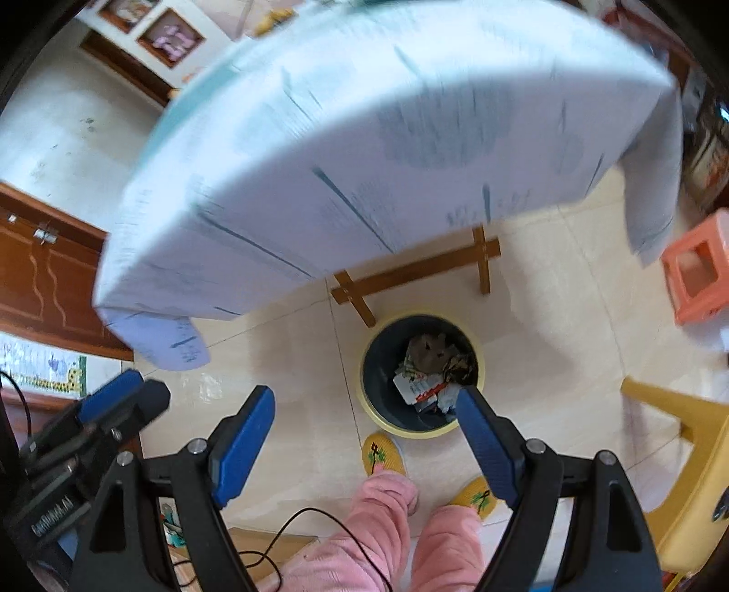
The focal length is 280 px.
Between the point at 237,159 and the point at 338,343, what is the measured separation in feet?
2.31

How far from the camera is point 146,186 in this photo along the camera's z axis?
0.23 metres

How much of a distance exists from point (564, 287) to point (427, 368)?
0.44m

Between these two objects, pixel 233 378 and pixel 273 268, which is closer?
pixel 273 268

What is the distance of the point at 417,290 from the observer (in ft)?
2.52

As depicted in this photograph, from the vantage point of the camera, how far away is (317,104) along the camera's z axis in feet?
0.43

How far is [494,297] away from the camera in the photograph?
684 mm

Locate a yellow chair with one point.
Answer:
(693, 478)

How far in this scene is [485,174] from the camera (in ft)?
0.55

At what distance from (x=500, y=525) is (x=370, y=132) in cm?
86.3

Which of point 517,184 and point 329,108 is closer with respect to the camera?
point 329,108

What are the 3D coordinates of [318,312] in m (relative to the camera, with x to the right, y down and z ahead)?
(-0.151, -0.004, 0.876)

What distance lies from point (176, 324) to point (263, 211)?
32.9cm

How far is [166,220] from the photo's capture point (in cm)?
17.1

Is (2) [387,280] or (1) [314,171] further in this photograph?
(2) [387,280]

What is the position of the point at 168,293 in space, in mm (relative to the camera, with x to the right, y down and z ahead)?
(-210, -21, 242)

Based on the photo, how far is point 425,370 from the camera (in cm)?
62.1

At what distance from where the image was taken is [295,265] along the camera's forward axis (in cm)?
25.1
